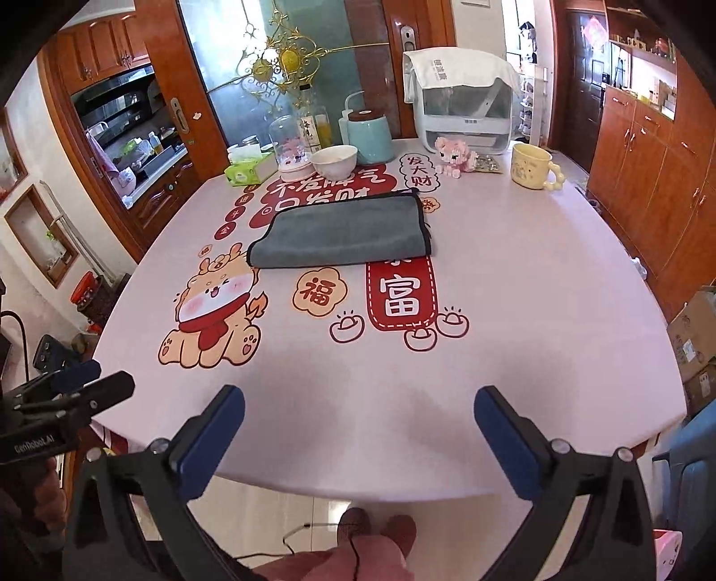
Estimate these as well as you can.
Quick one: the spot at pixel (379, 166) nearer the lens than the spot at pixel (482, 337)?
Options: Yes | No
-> No
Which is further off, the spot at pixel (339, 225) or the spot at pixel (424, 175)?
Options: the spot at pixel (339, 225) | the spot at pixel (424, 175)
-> the spot at pixel (424, 175)
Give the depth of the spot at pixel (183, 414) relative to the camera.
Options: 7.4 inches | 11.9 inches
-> 11.9 inches
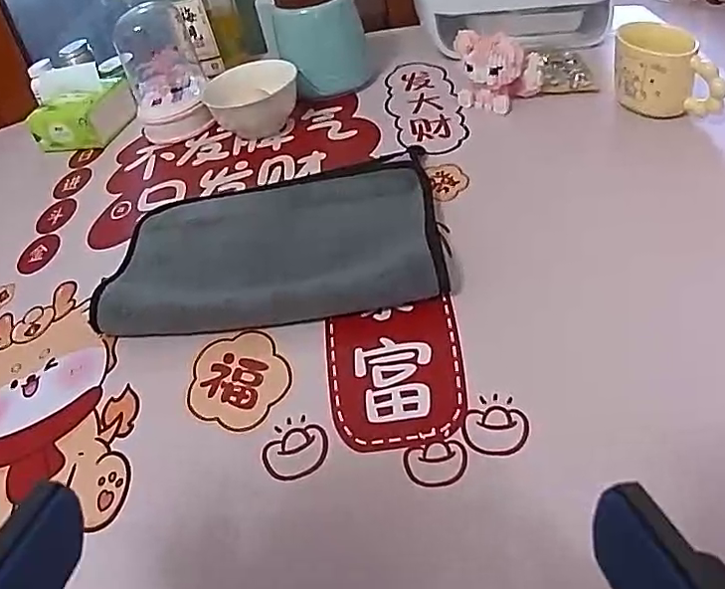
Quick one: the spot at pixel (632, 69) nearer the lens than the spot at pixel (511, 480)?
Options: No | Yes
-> No
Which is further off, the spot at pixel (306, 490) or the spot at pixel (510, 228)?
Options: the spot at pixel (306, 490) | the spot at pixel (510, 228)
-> the spot at pixel (510, 228)
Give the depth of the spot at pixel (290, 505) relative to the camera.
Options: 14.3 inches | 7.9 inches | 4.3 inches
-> 14.3 inches
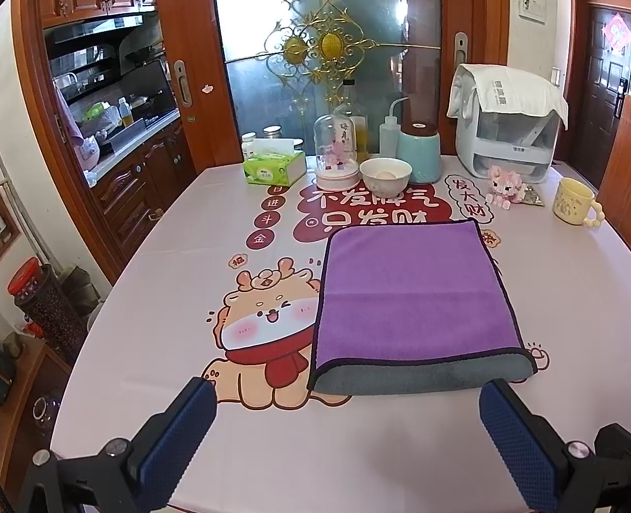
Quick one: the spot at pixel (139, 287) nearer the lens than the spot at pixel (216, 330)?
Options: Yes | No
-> No
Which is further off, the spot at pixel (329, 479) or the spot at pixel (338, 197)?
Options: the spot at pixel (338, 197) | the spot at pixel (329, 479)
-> the spot at pixel (338, 197)
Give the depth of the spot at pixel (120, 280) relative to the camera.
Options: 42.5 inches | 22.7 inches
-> 22.7 inches
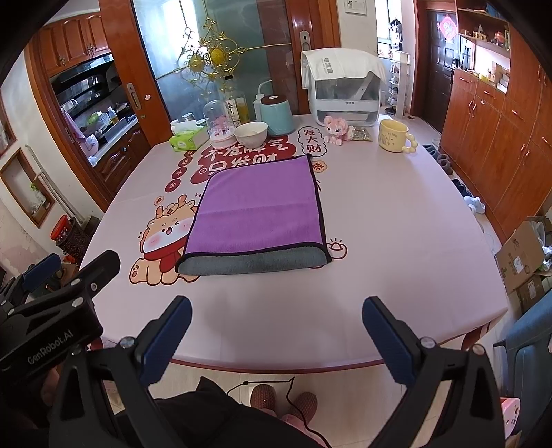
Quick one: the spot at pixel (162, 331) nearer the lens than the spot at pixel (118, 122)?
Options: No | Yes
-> Yes
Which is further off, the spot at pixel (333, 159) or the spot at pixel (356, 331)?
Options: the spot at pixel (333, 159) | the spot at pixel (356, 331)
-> the spot at pixel (333, 159)
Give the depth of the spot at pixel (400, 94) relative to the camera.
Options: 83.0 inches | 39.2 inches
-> 83.0 inches
